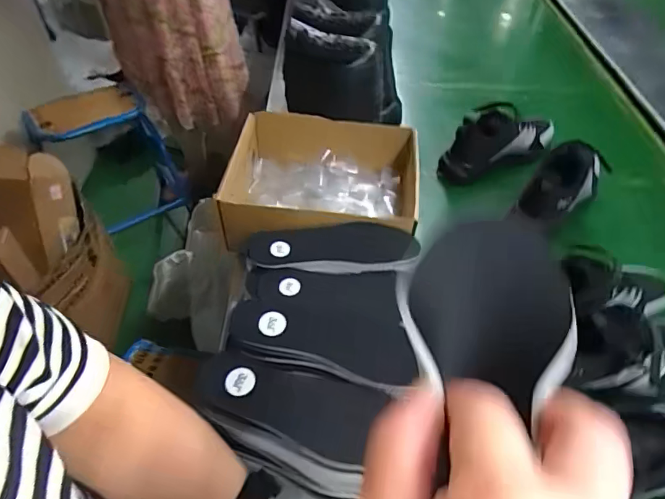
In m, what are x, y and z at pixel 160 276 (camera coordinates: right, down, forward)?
(-0.439, 0.070, 1.194)

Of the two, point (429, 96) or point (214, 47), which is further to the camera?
point (214, 47)

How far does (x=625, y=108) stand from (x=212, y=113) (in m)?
1.007

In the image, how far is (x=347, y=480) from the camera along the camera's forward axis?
41.3cm

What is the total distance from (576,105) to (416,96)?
333 mm

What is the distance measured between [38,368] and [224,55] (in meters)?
1.116

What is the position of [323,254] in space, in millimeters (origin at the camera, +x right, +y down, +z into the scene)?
(-11, 5, 550)

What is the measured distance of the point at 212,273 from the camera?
1123 millimetres

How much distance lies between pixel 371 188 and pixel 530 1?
50.98 inches

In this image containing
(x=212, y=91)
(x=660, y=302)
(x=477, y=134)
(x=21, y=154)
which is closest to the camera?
(x=660, y=302)

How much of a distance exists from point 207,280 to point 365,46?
677 millimetres

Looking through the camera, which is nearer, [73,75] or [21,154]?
[21,154]

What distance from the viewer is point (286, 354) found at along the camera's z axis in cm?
46.6

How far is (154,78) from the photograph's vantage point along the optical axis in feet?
4.164

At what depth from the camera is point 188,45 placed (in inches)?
46.03

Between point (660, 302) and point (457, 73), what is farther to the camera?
point (457, 73)

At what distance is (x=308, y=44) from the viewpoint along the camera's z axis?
69.8 cm

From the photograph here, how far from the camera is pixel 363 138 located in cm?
73.5

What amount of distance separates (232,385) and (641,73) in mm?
1283

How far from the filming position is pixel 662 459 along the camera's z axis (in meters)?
0.436

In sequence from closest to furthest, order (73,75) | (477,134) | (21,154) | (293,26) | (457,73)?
(293,26) → (477,134) → (21,154) → (457,73) → (73,75)

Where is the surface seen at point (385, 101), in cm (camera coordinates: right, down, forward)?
(9.3, -25.7, 80.9)

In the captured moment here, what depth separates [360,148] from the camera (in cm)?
75.4
